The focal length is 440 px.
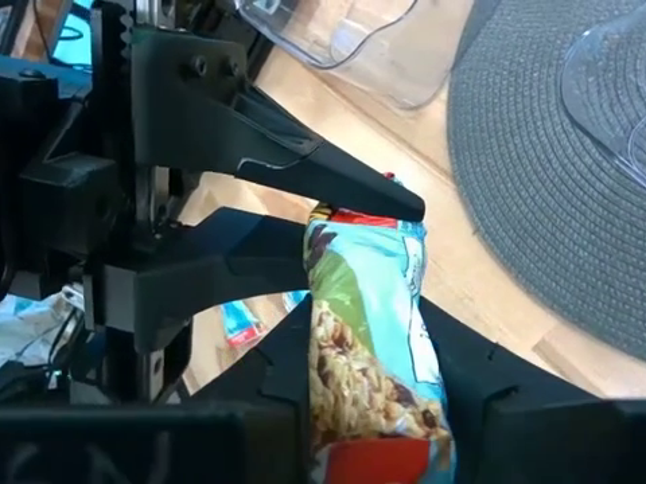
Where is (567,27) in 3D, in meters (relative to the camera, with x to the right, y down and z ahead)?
(0.168, -0.148, 0.296)

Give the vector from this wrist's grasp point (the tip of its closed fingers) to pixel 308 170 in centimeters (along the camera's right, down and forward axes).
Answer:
(-1.6, -3.7, 0.9)

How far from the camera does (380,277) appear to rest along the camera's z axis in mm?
84

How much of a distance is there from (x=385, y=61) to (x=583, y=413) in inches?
15.72

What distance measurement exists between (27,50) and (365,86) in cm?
128.1

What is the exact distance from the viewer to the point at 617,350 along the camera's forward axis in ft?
0.84

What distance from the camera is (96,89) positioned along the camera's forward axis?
0.12 meters

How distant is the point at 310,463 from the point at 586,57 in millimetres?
321

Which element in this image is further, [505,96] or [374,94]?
[374,94]

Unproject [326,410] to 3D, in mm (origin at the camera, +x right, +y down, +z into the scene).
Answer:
(1, 25, 66)

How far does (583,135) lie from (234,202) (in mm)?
357

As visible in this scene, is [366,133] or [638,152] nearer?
[638,152]

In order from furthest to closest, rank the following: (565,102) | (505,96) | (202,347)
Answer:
1. (202,347)
2. (505,96)
3. (565,102)

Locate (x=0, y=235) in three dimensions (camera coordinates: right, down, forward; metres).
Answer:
(-0.083, -0.002, 0.113)

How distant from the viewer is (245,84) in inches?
5.61

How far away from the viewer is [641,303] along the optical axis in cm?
25.0

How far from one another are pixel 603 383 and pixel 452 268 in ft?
0.39

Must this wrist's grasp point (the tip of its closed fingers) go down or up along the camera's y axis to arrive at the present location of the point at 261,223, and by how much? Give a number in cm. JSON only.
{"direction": "up", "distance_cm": 2.4}

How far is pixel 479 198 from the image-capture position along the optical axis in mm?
322

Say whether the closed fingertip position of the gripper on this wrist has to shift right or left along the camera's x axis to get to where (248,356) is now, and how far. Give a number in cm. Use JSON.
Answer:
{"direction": "left", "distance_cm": 2.4}

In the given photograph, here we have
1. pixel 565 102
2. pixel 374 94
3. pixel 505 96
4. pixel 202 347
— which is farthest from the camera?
pixel 202 347

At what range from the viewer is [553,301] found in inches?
11.04

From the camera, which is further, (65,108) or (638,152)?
(638,152)

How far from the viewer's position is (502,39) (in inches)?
12.78

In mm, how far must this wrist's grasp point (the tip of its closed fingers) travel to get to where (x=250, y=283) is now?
42

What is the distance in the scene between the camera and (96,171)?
116mm
